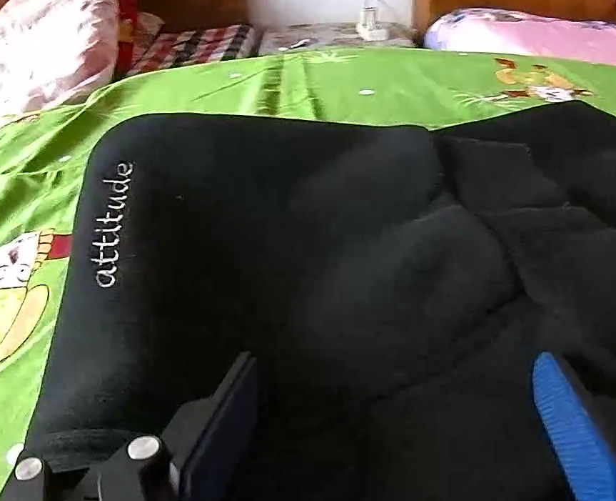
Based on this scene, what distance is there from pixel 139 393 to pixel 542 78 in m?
0.49

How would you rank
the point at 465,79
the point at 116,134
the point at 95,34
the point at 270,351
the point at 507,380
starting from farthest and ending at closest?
1. the point at 95,34
2. the point at 465,79
3. the point at 116,134
4. the point at 270,351
5. the point at 507,380

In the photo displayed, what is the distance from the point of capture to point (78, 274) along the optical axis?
14.0cm

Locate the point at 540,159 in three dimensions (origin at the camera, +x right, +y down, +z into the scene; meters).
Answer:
(0.136, -0.055, 0.232)

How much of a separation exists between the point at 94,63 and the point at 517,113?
3.323ft

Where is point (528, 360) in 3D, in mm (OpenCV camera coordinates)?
(63, 33, 115)

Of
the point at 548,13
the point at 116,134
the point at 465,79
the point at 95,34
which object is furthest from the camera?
the point at 548,13

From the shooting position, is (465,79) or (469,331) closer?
(469,331)

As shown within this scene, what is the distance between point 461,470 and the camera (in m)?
0.10

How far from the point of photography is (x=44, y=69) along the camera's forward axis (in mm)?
896

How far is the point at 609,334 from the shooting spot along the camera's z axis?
114 millimetres

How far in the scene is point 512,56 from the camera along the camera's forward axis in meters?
0.48

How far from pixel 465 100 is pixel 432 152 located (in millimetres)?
221

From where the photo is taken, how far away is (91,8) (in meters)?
0.95

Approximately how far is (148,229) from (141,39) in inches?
52.61

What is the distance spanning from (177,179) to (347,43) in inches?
49.12

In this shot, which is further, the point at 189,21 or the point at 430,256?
the point at 189,21

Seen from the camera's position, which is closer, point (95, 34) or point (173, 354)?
point (173, 354)

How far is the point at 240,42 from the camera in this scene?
4.092 ft

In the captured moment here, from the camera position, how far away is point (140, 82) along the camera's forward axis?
1.513 ft

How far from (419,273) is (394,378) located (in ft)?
0.12

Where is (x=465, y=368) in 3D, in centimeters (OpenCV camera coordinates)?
(4.5, 3.5, 11.9)

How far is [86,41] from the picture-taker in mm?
916
